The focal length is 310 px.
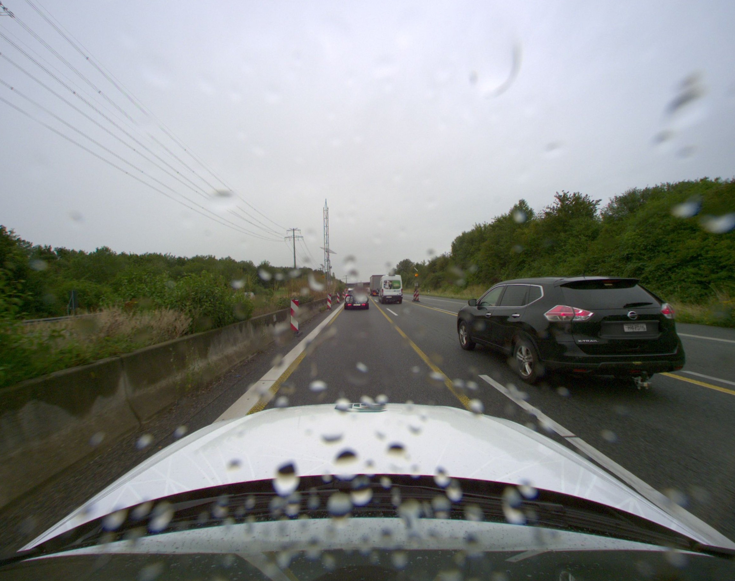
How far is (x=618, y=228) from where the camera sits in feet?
83.7

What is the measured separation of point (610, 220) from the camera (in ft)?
88.0

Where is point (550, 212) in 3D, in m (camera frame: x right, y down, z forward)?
(18.05, -7.63, 31.24)

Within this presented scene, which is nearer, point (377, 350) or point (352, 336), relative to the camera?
point (377, 350)

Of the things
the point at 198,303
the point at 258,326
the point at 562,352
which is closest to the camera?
the point at 562,352

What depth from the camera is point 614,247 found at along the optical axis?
22975 millimetres

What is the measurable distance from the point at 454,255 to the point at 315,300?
55827 millimetres

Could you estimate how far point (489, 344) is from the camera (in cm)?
648

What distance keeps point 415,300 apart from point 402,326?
22140 mm

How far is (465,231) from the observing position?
209ft

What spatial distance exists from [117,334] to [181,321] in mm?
1140

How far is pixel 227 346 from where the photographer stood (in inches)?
238

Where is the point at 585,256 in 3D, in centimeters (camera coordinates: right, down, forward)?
(1716, -268, 2511)

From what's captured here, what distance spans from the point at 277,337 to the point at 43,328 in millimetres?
5935

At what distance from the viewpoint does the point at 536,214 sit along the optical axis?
36.8m

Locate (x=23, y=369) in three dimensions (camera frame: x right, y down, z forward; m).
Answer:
(-2.84, 0.64, 2.44)

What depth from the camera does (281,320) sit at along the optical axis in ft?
34.1

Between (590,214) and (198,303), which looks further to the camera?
(590,214)

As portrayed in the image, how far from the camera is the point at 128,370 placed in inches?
136

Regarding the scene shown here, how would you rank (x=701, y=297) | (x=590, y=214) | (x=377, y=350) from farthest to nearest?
(x=590, y=214) > (x=701, y=297) > (x=377, y=350)

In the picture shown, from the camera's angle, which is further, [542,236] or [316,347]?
[542,236]

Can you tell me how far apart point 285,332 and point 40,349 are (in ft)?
25.0

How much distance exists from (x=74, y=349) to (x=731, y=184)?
26229 millimetres
